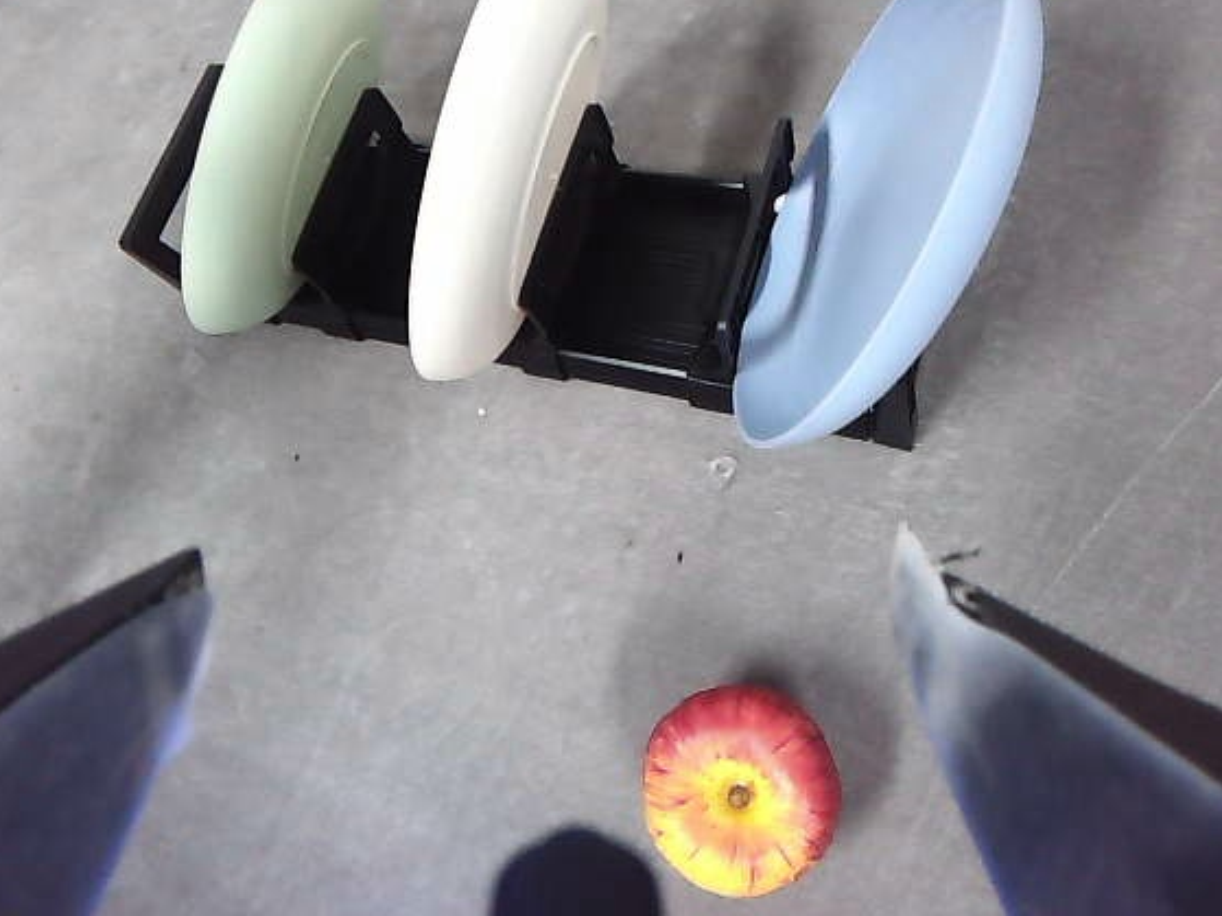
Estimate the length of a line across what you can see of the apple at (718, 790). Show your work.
Actual span ≈ 6.7 cm
Endpoints: (643, 790), (840, 790)
Apparent span = 840 − 643 = 197 px
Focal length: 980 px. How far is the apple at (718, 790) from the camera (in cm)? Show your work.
Distance from the camera = focal length × actual span / apparent span = 980 × 6.7 / 197 = 33.3 cm
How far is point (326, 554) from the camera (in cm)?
49.5
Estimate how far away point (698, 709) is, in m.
0.351
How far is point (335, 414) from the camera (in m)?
0.527
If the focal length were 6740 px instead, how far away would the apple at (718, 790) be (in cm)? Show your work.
Distance from the camera = focal length × actual span / apparent span = 6740 × 6.7 / 197 = 229.2 cm
